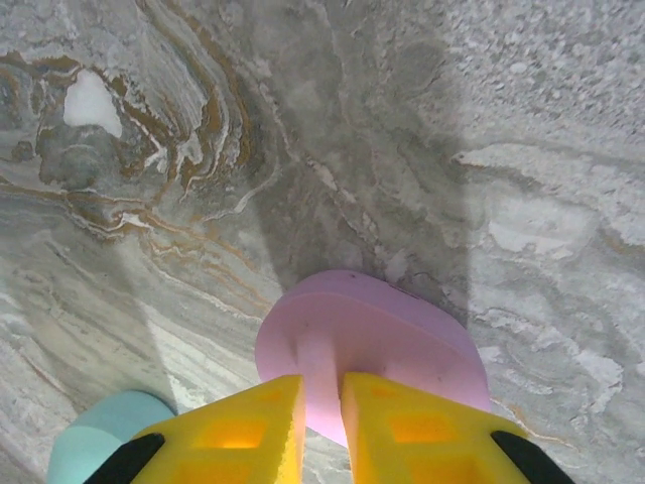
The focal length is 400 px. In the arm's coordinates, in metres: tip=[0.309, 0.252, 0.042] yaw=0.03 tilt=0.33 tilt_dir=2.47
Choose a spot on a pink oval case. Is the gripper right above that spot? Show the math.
Pink oval case: at (383, 323)
Where the gripper would land: (330, 386)
Offset right in the image ≈ 0.013 m
Offset up in the image ≈ 0.017 m
Image right, in the arm's axes = (cos(yaw), sin(yaw)) = (cos(0.03), sin(0.03)) = (1.000, 0.030)
Image up, in the arm's axes = (-sin(yaw), cos(yaw)) = (-0.030, 1.000)
Move = offset right × image right + offset up × image up = 0.013 × (1.000, 0.030) + 0.017 × (-0.030, 1.000) = (0.012, 0.017) m
New position = tip + move = (0.309, 0.252) + (0.012, 0.017) = (0.321, 0.269) m
Length of the move = √(0.012² + 0.017²) = 0.021 m
Lined up (within 0.02 m)? 0.021 ≥ 0.02, so no
